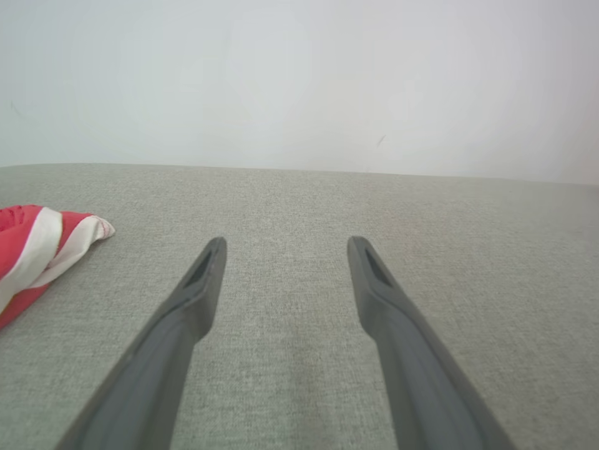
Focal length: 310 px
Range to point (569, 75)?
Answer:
Approx. 530 millimetres
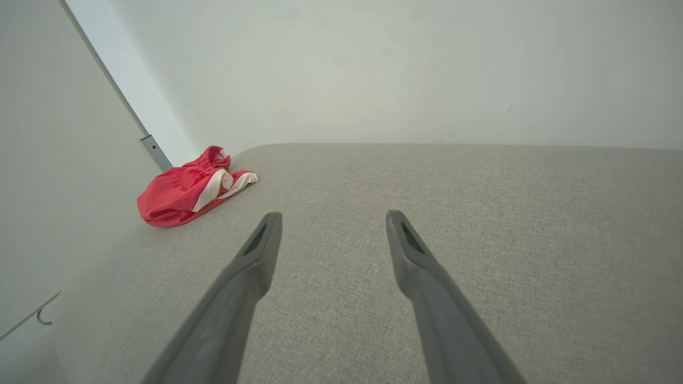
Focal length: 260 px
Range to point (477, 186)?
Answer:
Approx. 266 millimetres
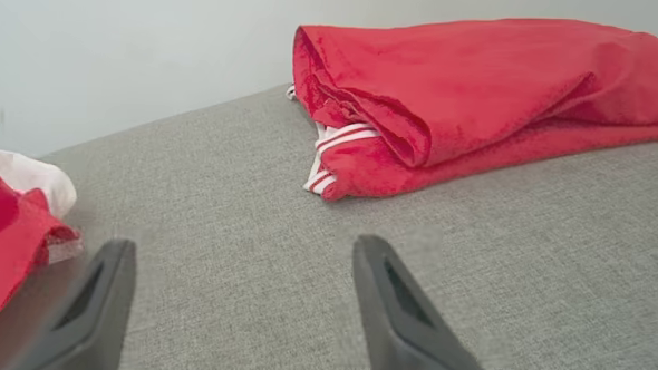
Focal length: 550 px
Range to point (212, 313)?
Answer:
Approx. 222 millimetres
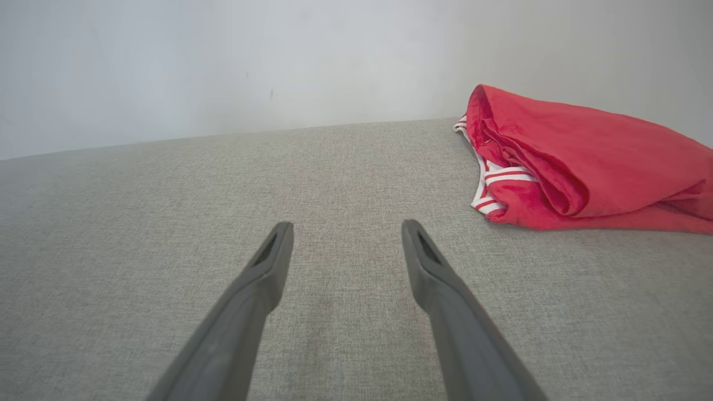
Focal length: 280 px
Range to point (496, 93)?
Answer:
Approx. 266 millimetres
